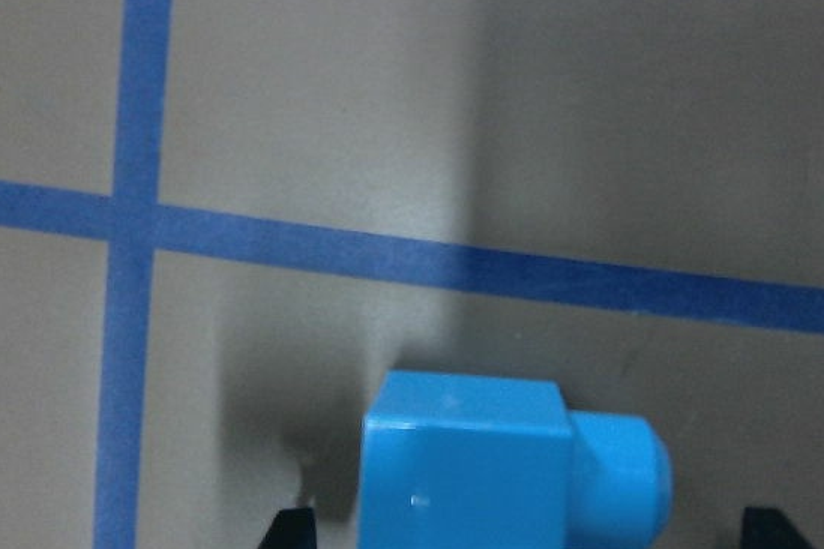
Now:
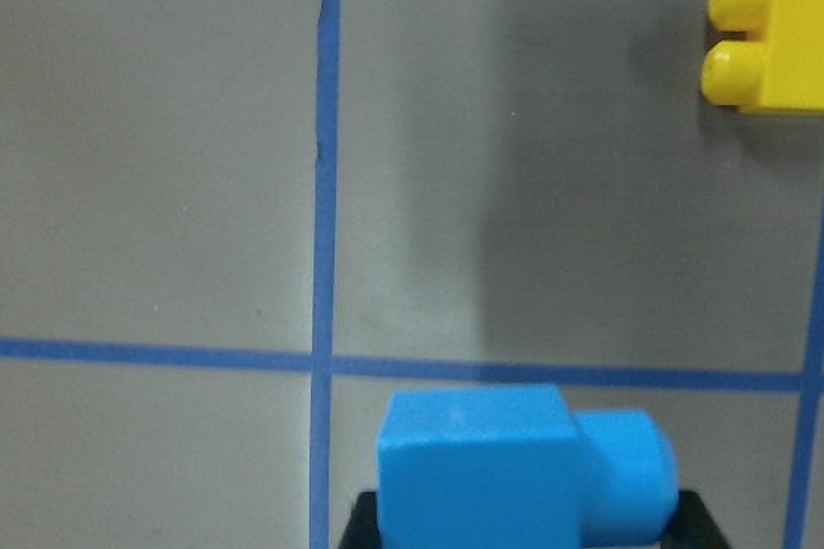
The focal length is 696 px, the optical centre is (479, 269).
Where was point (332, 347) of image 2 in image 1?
[158, 186]
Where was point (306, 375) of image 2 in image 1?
[99, 246]
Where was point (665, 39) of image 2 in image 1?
out of view
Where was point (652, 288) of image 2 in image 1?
out of view
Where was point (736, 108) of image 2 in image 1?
out of view
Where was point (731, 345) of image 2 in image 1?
out of view
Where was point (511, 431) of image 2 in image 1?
moved
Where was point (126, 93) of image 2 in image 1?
out of view
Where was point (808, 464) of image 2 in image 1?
out of view
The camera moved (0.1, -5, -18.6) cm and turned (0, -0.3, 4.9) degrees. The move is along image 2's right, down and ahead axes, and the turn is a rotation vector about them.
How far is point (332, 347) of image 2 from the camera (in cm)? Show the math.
Match in image 1: (158, 186)
Lens distortion: small
With the camera's turn undone = (158, 186) rotated by (0, 0.3, -4.9) degrees = (157, 214)
Parallax in x = 157 - 332 = -175 px
Pixels from centre = 157 - 479 = -322 px
Depth = (focal length · move right - pixels from centre · move ahead) / parallax = (696 · 0.1 - (-322) · (-18.6)) / (-175) = (69.6 - 5989.2) / (-175) = -5919.6 / (-175) = 33.8 cm
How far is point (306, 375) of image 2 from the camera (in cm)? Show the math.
Match in image 1: (99, 246)
Lens distortion: small
With the camera's turn undone = (99, 246) rotated by (0, 0.3, -4.9) degrees = (103, 278)
Parallax in x = 103 - 306 = -203 px
Pixels from centre = 103 - 479 = -376 px
Depth = (focal length · move right - pixels from centre · move ahead) / parallax = (696 · 0.1 - (-376) · (-18.6)) / (-203) = (69.6 - 6993.6) / (-203) = -6924 / (-203) = 34.1 cm
